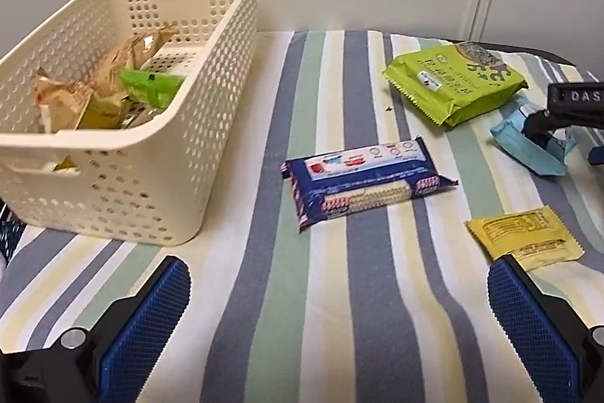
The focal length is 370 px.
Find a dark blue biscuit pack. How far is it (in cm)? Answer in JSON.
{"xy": [367, 179], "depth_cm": 25.2}
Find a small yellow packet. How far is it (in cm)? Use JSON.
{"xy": [524, 234], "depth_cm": 23.5}
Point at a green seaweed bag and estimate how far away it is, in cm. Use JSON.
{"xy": [454, 82], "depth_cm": 32.8}
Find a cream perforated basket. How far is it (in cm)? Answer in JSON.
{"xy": [195, 146], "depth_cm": 20.4}
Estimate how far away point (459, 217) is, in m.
0.259
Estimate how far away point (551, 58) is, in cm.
49.2
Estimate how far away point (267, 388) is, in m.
0.130
